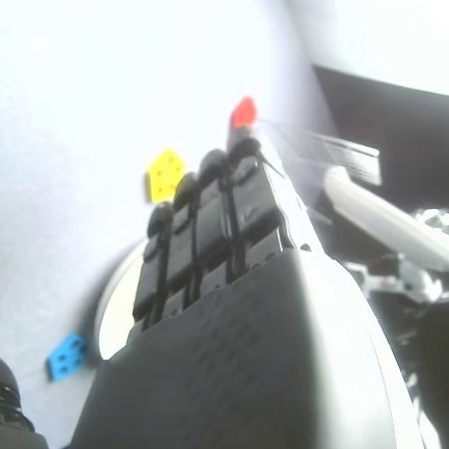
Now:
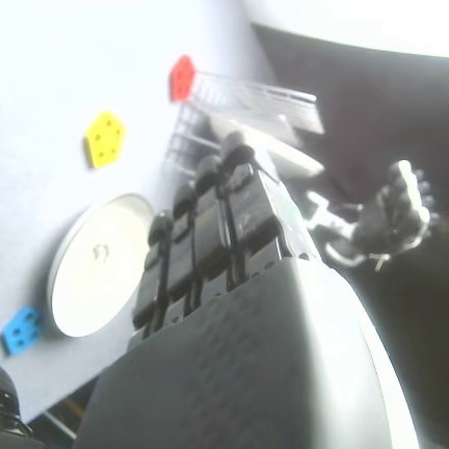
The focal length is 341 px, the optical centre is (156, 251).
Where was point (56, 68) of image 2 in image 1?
[128, 108]
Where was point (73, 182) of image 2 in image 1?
[130, 215]
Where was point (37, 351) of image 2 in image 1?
[79, 378]
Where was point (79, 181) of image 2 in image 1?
[136, 214]
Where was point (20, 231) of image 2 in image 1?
[77, 259]
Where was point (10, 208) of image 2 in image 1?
[72, 237]
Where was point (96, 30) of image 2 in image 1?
[167, 74]
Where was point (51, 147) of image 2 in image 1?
[115, 181]
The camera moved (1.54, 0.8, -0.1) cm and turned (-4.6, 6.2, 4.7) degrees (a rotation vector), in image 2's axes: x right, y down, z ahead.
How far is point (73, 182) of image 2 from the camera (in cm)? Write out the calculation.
Match in image 1: (130, 215)
Lens distortion: small
Corrected for the turn = (130, 215) rotated by (4.6, -6.2, -4.7) degrees = (88, 190)
Shift in x = 88 - 73 = 15 px
Pixels from centre = 88 - 156 = -68 px
Depth = (focal length * move right - pixels from centre * move ahead) / shift = (341 * 1.54 - (-68) * (-0.1)) / 15 = (525.14 - 6.8) / 15 = 518.34 / 15 = 34.6 cm
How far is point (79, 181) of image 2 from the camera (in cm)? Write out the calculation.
Match in image 1: (136, 214)
Lens distortion: small
Corrected for the turn = (136, 214) rotated by (4.6, -6.2, -4.7) degrees = (94, 189)
Shift in x = 94 - 79 = 15 px
Pixels from centre = 94 - 156 = -62 px
Depth = (focal length * move right - pixels from centre * move ahead) / shift = (341 * 1.54 - (-62) * (-0.1)) / 15 = (525.14 - 6.2) / 15 = 518.94 / 15 = 34.6 cm
